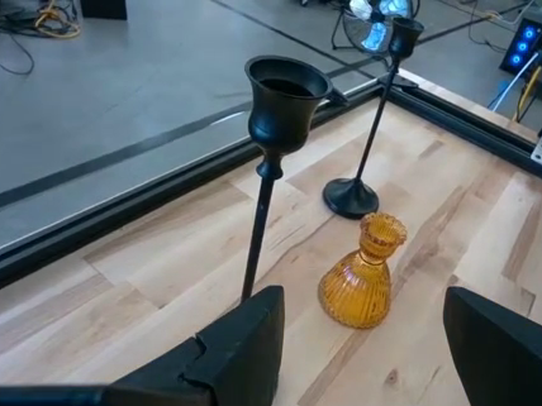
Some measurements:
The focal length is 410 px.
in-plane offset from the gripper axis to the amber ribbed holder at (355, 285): right 1 cm / down 11 cm
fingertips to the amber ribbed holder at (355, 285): 25 cm
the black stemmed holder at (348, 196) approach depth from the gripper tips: 37 cm
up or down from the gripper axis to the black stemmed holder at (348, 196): down
